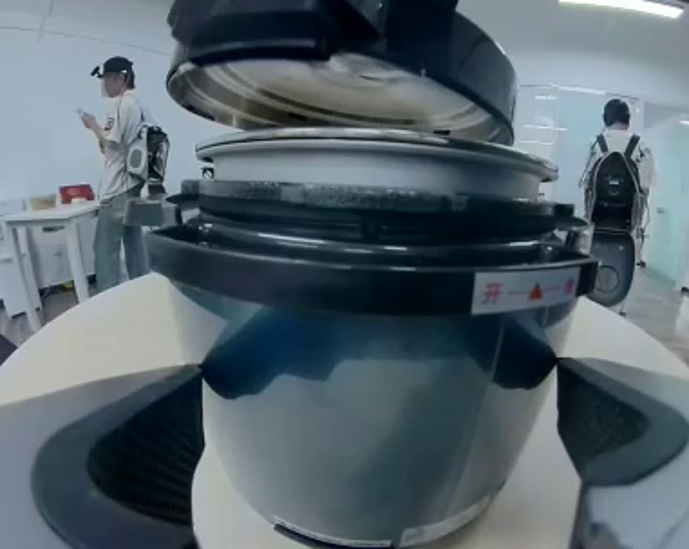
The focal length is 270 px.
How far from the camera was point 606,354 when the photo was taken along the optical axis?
0.937 ft

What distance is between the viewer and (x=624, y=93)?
1869 millimetres

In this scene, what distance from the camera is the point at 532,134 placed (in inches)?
108.20

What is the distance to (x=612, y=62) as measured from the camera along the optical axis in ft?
5.919

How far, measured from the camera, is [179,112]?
2.429 meters

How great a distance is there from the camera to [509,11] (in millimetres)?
2245

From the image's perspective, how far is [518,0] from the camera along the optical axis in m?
2.087

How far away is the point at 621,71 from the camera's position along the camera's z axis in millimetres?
1781

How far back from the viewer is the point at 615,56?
1742mm
